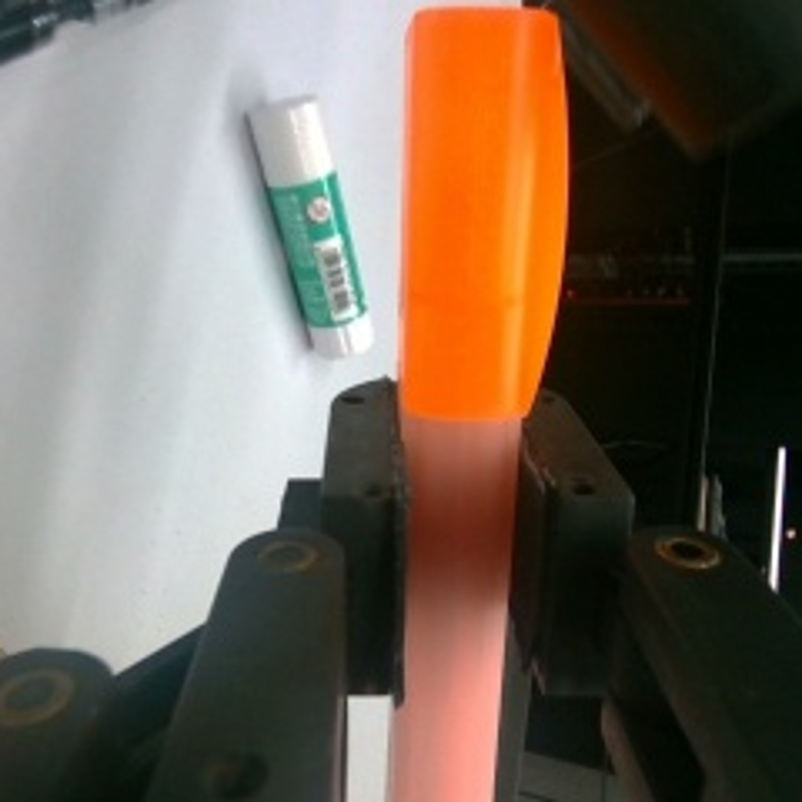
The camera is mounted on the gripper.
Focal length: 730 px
**Before I go further, how long is the glue stick seen at (285, 125)? Roughly is fine.**
96 mm

**Which has the larger depth value, the orange highlighter or the glue stick seen at (285, 125)?**
the glue stick

**Ignore everything else; how wide is the glue stick seen at (285, 125)? Roughly is fine.**
24 mm

